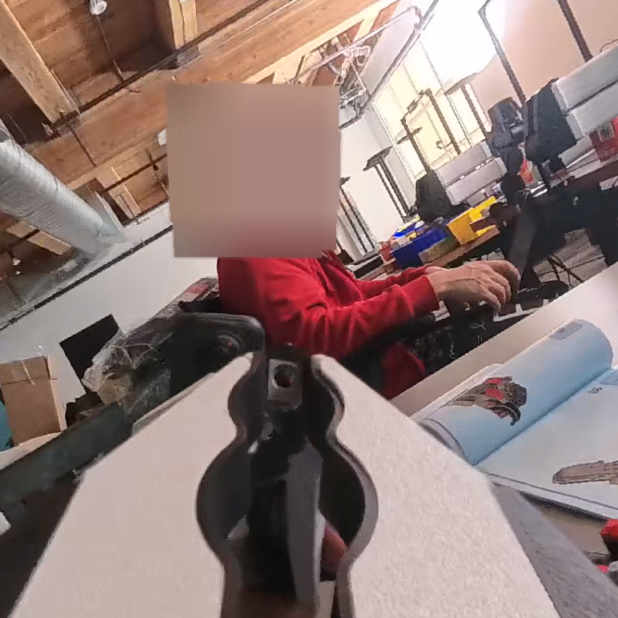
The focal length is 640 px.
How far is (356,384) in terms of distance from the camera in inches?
4.76

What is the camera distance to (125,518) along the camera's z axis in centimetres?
8.5

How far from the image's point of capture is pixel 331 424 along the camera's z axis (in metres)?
0.112

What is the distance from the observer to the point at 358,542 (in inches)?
3.26

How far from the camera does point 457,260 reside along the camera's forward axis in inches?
105.05

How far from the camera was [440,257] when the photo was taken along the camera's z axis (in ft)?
9.114

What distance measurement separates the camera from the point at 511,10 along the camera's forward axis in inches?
200.39

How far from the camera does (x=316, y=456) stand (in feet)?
0.624
